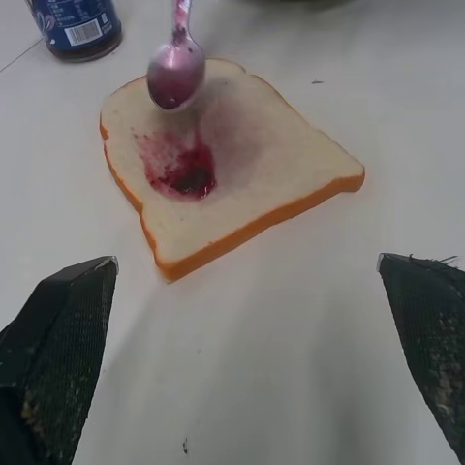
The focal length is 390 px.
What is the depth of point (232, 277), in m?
0.167
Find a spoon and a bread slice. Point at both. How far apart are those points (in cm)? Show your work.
Spoon: pixel (175, 73), depth ≈ 18.3 cm
Bread slice: pixel (274, 167), depth ≈ 18.6 cm
Gap across the image ≈ 6.5 cm
Depth gap = 18.6 − 18.3 = 0.3 cm
Total distance = √(gap across the image² + depth gap²) = √(6.5² + 0.3²) = 6.5 cm
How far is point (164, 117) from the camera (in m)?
0.213
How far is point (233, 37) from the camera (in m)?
0.271
